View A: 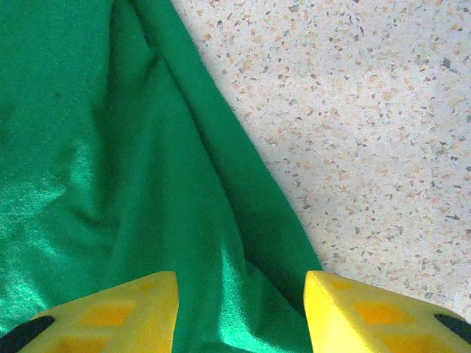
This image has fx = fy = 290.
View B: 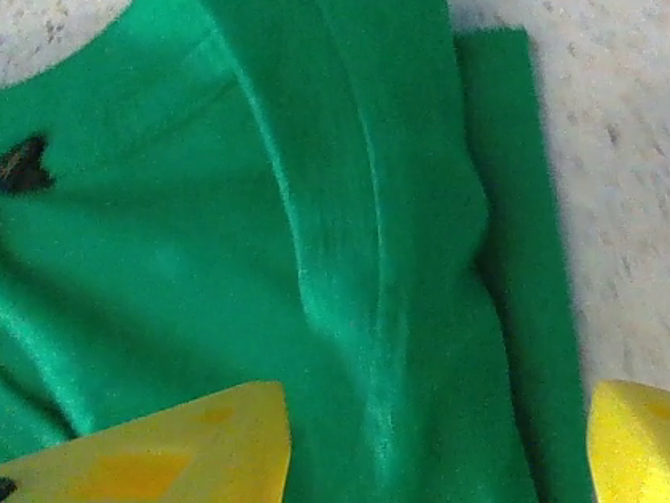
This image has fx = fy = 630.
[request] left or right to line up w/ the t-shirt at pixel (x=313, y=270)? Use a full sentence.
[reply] For alignment with the t-shirt at pixel (x=313, y=270), the direction of travel is left.
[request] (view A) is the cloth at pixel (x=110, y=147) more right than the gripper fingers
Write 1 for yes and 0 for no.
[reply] 0
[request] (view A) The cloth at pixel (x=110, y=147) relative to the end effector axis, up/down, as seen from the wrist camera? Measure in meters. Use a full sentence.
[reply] Viewed through the wrist-mounted camera, the cloth at pixel (x=110, y=147) is displaced vertically from the gripper's boresight by 0.022 metres up.
